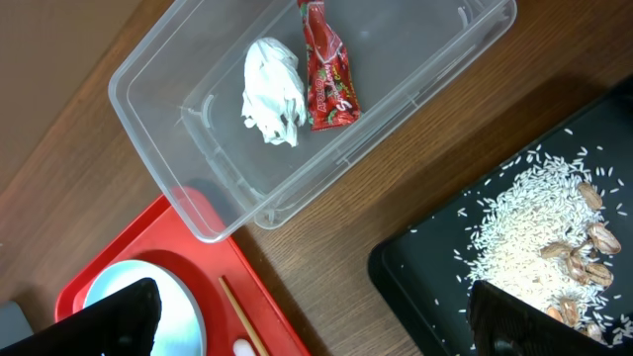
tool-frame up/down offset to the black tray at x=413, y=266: 13.4 centimeters down.
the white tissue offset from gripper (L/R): 4.1 centimeters left.
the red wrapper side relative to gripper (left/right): Right.
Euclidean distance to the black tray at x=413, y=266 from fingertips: 23.7 centimeters.
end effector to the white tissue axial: 25.2 centimeters.
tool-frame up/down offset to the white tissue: 1.7 centimeters up.
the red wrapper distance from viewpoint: 30.1 centimeters.
